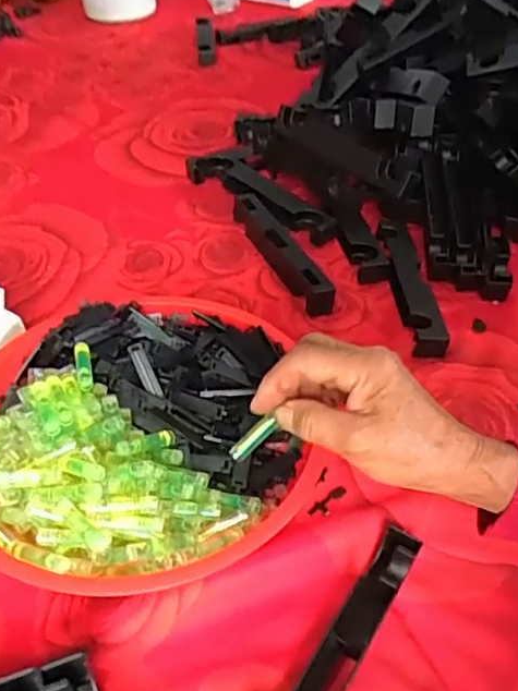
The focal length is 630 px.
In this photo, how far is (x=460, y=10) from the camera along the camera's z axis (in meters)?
0.771

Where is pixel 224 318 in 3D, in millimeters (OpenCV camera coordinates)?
(-27, -20, 499)

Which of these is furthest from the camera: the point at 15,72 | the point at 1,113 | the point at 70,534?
the point at 15,72

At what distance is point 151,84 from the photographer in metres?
1.085

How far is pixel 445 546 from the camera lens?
1.378 feet

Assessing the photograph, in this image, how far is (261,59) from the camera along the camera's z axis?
115.4 cm

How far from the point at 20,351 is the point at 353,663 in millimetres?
320

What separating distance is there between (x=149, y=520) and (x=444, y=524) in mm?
201

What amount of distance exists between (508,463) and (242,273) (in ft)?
1.264

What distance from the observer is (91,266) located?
2.227ft

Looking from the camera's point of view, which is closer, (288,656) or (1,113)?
(288,656)

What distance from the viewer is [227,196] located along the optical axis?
0.778 m

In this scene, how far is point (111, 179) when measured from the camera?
84.6cm

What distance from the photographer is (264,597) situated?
39.9cm

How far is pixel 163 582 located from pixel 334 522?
0.456 ft

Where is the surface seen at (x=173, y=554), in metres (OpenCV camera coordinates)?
(-0.047, 0.116, 0.345)

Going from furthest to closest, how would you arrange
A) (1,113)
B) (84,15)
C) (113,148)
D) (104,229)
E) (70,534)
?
(84,15)
(1,113)
(113,148)
(104,229)
(70,534)

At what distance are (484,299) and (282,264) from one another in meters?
0.206

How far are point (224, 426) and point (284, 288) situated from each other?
0.245 metres

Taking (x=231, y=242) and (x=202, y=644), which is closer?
(x=202, y=644)

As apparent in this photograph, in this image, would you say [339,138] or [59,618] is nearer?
[59,618]

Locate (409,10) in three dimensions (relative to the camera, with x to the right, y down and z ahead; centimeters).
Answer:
(19.6, -43.5, 86.1)

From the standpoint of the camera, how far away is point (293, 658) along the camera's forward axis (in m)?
0.371
